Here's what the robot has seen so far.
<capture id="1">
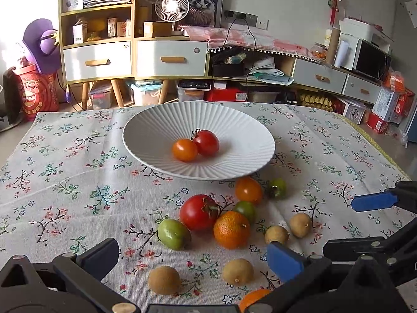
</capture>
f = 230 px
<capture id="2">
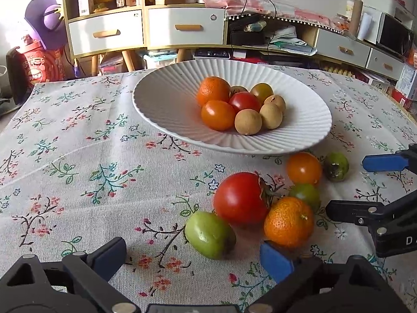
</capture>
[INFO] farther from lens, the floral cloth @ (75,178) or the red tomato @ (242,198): floral cloth
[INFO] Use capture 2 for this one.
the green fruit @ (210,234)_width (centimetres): 3
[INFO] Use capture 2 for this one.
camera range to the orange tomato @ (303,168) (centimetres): 15
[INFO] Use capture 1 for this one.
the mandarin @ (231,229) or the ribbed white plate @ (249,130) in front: mandarin
